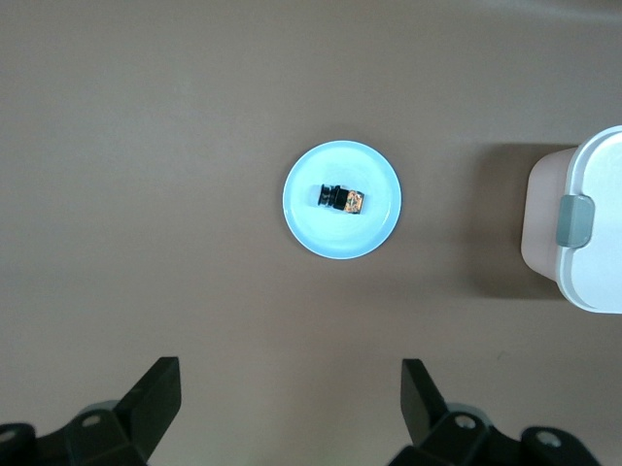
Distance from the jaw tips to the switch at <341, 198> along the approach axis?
42.3 cm
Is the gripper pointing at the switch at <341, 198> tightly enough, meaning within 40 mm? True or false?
False
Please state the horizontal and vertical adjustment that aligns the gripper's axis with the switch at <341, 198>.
Right 5.2 cm, then up 8.5 cm
